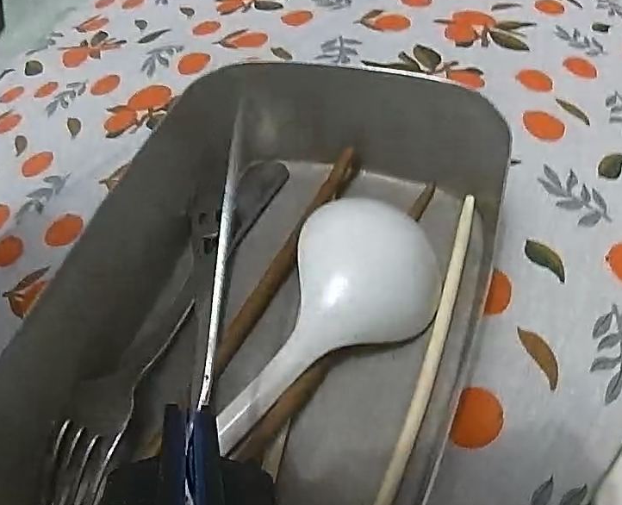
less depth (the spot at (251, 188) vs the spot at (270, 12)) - The spot at (251, 188)
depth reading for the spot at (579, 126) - 24 cm
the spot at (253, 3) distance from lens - 35 cm
